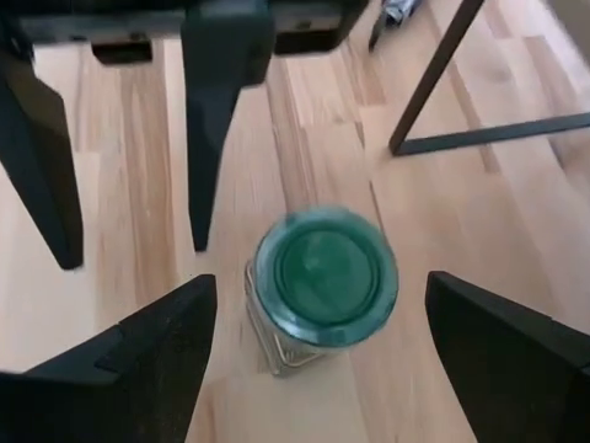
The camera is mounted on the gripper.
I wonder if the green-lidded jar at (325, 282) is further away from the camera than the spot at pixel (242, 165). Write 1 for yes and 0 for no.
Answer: 0
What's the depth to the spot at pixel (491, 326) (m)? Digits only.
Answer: 0.079
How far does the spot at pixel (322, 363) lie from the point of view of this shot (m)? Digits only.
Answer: 0.215
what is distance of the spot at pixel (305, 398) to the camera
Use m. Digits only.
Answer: 0.208
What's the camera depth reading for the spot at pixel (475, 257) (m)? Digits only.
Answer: 0.248
